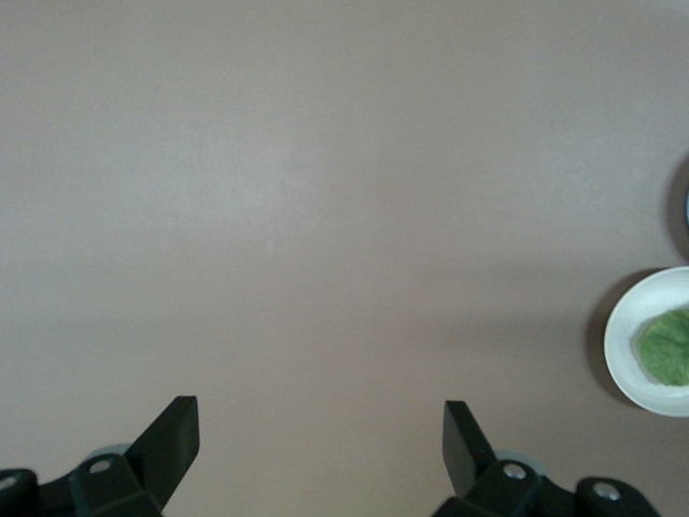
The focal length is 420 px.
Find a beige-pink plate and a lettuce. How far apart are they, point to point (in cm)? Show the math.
Beige-pink plate: pixel (628, 326), depth ≈ 55.3 cm
Lettuce: pixel (666, 348), depth ≈ 54.5 cm
Gap in the image plane ≈ 5.4 cm
Depth gap = 55.3 − 54.5 = 0.8 cm
Distance = √(gap in the image plane² + depth gap²) = √(5.4² + 0.8²) = 5.5 cm
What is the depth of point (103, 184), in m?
0.588
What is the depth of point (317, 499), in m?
0.618
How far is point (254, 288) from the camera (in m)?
0.590
